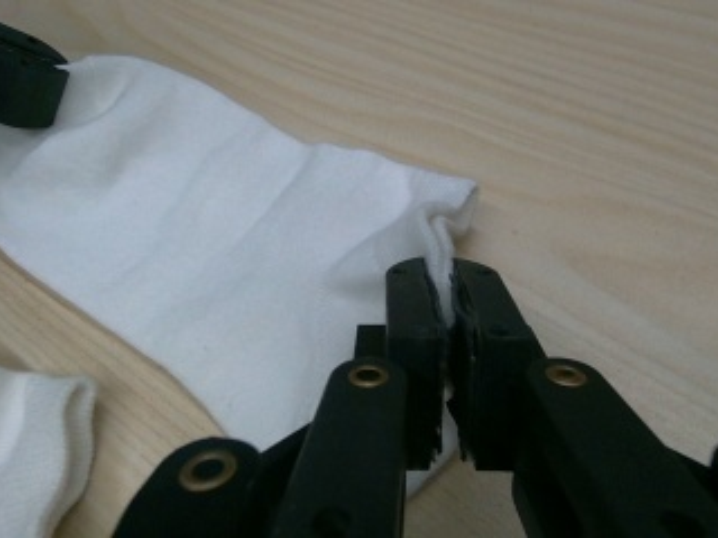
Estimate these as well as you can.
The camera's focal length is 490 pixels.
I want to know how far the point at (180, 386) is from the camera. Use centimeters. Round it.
~11 cm.
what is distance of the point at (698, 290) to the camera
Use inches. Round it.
~5 in.
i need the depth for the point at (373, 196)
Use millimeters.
~138 mm.
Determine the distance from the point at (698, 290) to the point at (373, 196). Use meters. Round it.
~0.09 m.
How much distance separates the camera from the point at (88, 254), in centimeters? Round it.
~14 cm.
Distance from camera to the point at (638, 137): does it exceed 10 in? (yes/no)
No.
